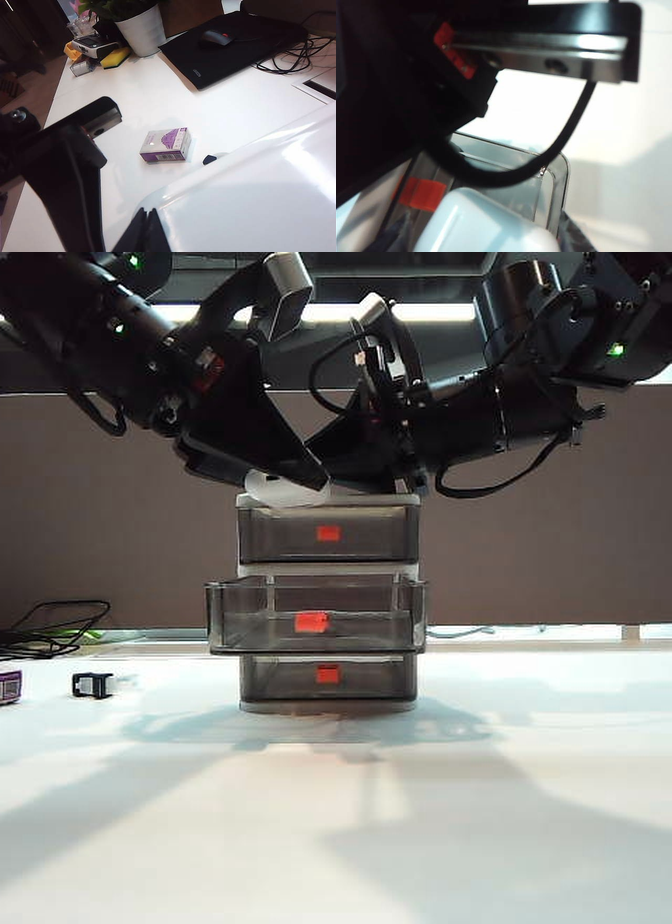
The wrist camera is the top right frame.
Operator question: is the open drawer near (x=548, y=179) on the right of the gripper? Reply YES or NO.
YES
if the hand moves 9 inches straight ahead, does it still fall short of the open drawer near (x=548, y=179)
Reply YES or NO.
NO
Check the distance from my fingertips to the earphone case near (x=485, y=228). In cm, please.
That's about 1.1 centimeters.
